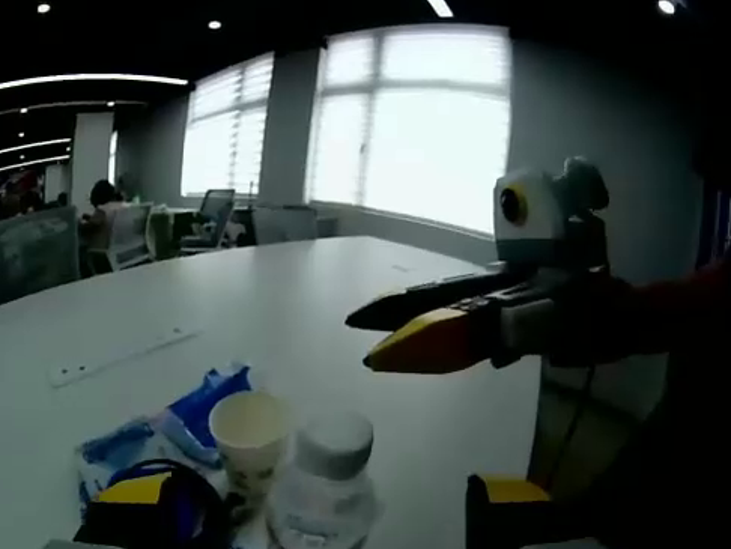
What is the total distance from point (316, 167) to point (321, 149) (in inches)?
6.92

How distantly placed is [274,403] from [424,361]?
0.630 ft

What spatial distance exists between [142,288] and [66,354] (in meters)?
0.320

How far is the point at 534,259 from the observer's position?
7.77 inches

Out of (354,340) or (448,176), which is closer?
(354,340)

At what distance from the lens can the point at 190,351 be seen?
441 millimetres

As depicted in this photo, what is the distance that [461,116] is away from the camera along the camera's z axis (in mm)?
2028

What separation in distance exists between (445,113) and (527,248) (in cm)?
227.3

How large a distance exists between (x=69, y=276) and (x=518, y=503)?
1.229 m

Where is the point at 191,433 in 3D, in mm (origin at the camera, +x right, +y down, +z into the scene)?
(-186, 166, 274)

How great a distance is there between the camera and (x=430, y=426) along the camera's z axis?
1.163ft

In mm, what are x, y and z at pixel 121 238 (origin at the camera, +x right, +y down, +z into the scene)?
(-1861, -363, 1942)

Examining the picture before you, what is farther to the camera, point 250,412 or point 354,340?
point 354,340

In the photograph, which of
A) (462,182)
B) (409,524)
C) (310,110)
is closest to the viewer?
(409,524)

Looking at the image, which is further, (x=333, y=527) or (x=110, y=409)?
(x=110, y=409)

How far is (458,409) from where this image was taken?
0.389 meters

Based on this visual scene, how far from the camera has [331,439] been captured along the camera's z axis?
0.388ft

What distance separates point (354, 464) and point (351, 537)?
0.154ft

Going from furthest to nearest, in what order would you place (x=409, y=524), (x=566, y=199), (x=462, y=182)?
(x=462, y=182) > (x=409, y=524) > (x=566, y=199)

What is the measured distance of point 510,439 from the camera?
33.7 centimetres

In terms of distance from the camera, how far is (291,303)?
0.659 m

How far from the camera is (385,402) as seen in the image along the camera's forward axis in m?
0.391

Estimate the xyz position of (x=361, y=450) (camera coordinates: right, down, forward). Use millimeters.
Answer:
(-1, 72, 117)
